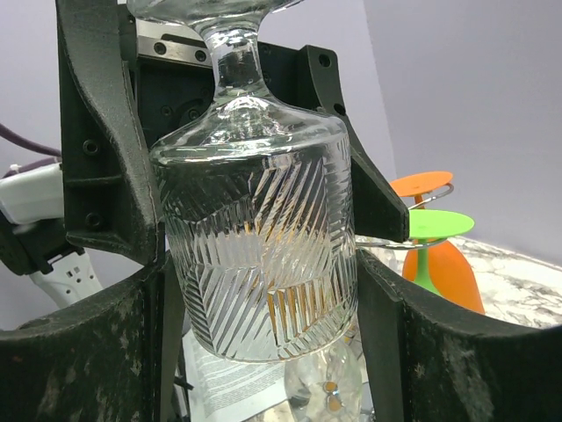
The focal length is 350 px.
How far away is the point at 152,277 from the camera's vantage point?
4.26 inches

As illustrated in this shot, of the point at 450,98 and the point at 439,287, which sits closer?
the point at 439,287

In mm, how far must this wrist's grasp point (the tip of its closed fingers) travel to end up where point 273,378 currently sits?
535

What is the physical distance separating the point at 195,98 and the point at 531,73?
65.9 cm

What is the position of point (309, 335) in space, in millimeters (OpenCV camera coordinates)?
(8, 39, 110)

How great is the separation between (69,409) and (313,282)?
0.067 metres

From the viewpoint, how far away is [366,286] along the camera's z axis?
12.1 cm

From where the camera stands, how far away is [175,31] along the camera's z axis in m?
0.156

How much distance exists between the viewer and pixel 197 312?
0.369ft

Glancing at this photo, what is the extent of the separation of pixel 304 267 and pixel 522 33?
2.279 ft

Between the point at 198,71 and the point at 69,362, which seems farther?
the point at 198,71

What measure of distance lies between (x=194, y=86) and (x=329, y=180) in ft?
0.333

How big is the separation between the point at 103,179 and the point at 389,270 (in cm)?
11.5

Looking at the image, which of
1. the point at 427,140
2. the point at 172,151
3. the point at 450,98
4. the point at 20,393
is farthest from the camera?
the point at 427,140

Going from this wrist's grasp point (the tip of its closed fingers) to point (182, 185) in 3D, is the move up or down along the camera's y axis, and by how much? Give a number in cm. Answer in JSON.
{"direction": "up", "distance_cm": 2.7}

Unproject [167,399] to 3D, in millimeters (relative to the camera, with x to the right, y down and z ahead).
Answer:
(-40, 64, 118)

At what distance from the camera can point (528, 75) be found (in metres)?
0.593

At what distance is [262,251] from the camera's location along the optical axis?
9.8 centimetres

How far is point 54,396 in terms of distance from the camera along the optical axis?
2.46 inches

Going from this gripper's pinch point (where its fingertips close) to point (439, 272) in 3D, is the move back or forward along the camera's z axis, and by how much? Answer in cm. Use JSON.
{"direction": "forward", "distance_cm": 21.3}

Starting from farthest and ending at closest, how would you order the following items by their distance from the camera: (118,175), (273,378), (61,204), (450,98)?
(450,98)
(273,378)
(61,204)
(118,175)

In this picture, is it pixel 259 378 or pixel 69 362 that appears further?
pixel 259 378

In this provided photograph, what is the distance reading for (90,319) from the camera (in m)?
0.075

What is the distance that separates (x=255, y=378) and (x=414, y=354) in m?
0.610

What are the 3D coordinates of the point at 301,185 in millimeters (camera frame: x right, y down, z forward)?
(5, -8, 95)

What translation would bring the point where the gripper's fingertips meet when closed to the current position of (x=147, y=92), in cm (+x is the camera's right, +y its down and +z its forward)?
(-5.4, -7.3, 0.2)

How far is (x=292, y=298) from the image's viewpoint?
0.104 meters
